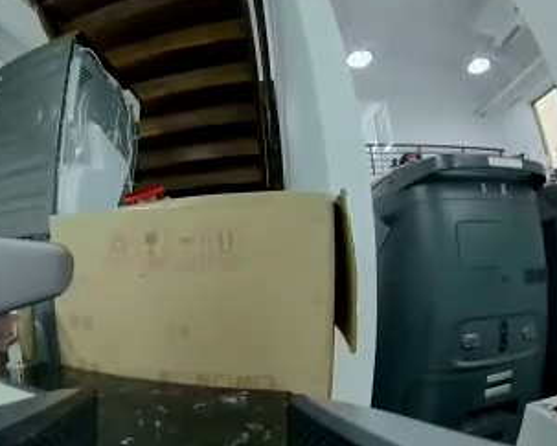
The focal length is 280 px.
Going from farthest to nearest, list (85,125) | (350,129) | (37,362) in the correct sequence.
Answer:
(85,125), (350,129), (37,362)

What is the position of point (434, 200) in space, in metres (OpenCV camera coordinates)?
(0.421, -0.065, 0.756)

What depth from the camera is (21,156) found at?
0.697 m

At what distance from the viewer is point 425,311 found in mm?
717

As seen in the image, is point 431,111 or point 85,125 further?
point 431,111

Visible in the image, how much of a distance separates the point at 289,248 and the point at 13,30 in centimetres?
213.7

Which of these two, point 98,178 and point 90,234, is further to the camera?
point 98,178

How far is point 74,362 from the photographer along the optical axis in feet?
1.252

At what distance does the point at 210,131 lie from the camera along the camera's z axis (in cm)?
196.8

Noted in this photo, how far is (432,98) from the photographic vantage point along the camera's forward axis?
581.0 cm

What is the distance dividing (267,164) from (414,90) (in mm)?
5083

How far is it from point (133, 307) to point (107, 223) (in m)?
0.152

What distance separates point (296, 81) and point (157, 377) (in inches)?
41.70

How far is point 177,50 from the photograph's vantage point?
149.5cm

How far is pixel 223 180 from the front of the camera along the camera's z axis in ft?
7.270

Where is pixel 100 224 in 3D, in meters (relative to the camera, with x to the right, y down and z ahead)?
(-0.297, -0.004, 0.406)

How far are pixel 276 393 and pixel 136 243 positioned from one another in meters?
0.324

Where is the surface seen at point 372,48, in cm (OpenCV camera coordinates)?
(173.1, -299.2, 466.1)

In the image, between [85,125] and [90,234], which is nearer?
[90,234]

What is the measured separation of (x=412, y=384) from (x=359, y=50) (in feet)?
17.774

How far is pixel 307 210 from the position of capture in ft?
1.397

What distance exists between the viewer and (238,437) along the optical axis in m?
0.247

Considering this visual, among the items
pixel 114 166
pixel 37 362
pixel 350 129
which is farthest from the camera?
pixel 114 166
